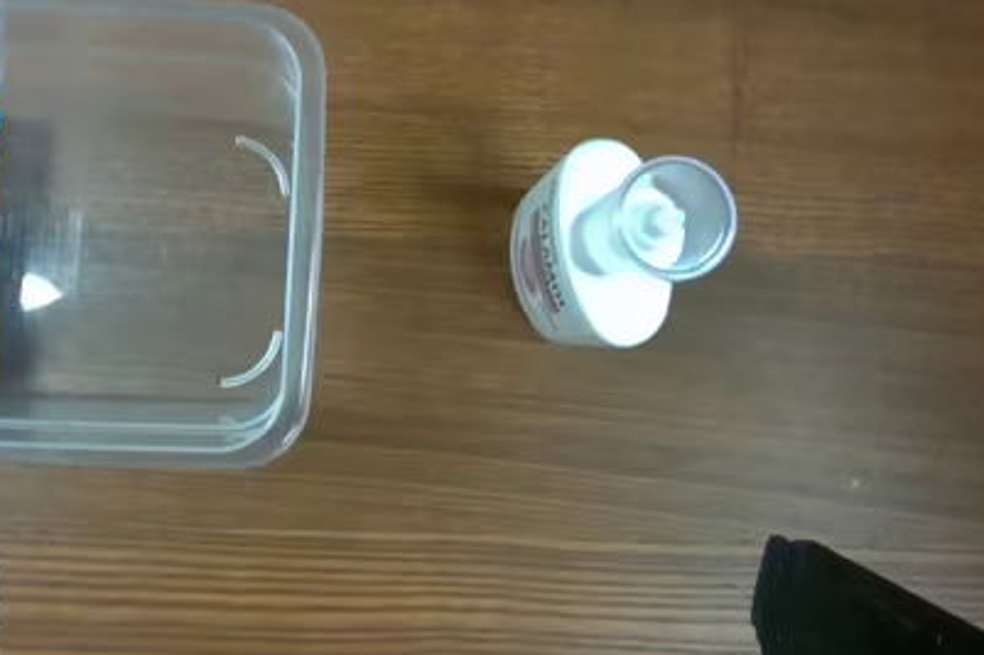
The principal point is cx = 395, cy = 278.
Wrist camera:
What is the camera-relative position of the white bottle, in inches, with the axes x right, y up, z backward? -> [2.2, 0.5, -7.7]
